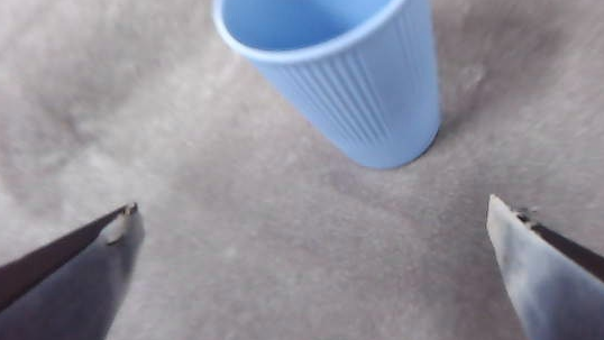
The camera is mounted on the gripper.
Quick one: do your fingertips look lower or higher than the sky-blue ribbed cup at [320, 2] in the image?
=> Lower
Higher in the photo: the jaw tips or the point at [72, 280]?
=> The jaw tips
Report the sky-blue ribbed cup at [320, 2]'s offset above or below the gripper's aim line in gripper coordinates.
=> 3.7 centimeters up
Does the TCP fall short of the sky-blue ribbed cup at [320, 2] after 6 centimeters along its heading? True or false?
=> True
